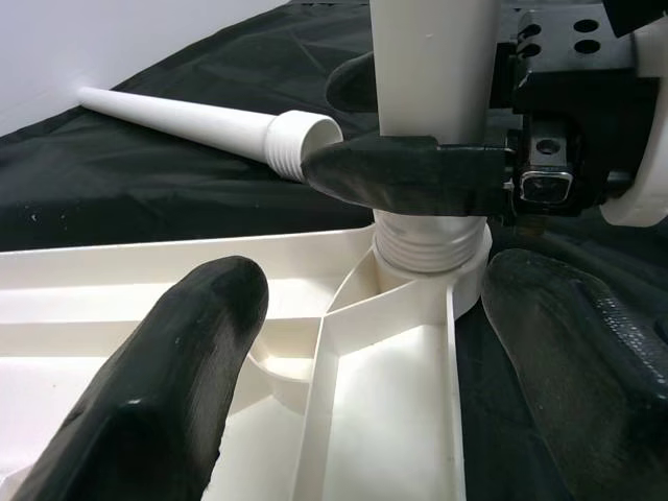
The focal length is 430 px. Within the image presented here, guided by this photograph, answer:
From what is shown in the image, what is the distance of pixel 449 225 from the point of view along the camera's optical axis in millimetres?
163

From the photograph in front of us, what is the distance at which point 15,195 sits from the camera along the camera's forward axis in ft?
1.175

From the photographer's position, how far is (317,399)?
0.539ft

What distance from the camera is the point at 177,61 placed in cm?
54.2

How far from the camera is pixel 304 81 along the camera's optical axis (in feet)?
1.341

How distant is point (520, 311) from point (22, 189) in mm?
427

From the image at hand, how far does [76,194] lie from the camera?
1.100 ft

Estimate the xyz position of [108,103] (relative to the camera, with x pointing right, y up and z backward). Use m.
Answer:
(-0.251, 0.156, -0.452)

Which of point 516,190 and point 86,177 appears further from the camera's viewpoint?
point 86,177

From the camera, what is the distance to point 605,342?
61 mm

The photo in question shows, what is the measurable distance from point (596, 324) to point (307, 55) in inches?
17.97

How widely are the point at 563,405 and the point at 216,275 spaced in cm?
6.7

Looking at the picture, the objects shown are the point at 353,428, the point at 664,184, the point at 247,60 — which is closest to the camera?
the point at 664,184

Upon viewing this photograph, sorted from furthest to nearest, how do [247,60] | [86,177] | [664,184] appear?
[247,60], [86,177], [664,184]

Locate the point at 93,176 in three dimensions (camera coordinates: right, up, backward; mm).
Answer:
(-209, 60, -354)

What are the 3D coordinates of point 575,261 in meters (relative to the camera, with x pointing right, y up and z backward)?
(0.117, -0.007, -0.203)

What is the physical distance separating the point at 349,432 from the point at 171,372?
12.3 centimetres

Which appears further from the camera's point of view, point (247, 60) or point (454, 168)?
point (247, 60)

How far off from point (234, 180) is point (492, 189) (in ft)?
0.710

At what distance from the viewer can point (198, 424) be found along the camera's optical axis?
0.210ft

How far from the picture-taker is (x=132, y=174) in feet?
1.121

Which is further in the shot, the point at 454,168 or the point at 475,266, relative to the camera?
the point at 475,266

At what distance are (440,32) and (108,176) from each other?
1.045ft
